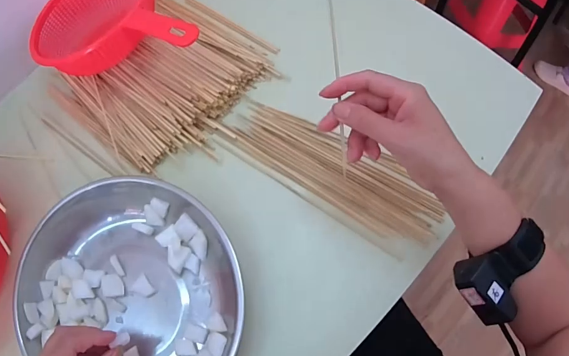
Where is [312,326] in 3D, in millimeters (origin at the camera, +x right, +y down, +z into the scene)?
(25, 139, 340)

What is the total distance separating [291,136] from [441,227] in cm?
19.3

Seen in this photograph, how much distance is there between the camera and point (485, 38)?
125.6 cm

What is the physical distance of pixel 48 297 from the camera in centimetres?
33.5

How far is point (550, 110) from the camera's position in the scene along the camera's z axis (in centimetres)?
141.5

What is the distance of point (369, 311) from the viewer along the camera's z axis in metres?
0.34

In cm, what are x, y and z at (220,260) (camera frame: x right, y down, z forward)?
(-6.0, 7.7, 35.1)

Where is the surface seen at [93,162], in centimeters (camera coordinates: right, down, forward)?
(-22.5, -1.8, 41.4)

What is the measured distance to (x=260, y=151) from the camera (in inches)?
16.56

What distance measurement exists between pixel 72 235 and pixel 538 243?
0.45 metres

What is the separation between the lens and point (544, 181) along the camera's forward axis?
123.1cm

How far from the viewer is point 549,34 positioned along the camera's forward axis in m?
1.62

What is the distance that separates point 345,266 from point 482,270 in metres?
0.14

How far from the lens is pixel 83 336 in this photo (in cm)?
25.8

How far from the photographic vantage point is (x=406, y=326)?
2.059ft
